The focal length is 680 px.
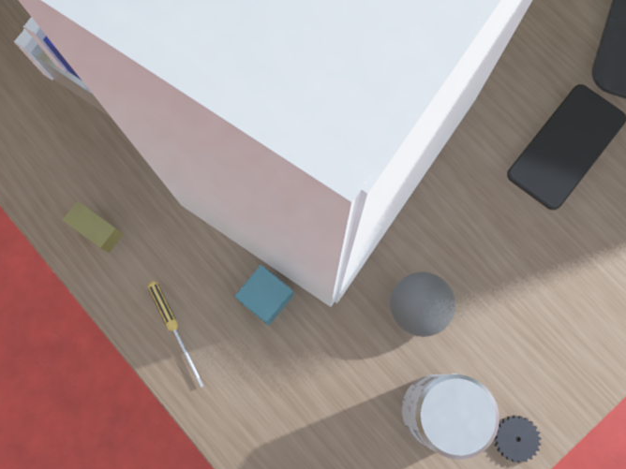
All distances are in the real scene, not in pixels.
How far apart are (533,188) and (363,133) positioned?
508 millimetres

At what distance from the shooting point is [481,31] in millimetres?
316

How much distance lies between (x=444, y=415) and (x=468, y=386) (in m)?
0.033

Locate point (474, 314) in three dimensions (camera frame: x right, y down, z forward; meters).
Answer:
(0.173, 0.086, 0.739)

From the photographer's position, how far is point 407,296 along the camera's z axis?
683 mm

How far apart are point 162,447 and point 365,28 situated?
4.434ft

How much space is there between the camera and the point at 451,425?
610 mm

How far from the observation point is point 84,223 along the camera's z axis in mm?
730

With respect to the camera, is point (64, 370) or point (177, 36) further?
point (64, 370)

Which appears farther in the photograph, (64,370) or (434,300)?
(64,370)

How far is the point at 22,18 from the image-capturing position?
0.814 meters

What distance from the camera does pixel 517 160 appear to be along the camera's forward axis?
765mm

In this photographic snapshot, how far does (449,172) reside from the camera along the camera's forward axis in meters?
0.771

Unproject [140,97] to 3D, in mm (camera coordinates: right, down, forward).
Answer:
(-95, -76, 374)

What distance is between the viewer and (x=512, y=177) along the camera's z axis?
0.761 metres

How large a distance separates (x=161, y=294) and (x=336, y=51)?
485 millimetres
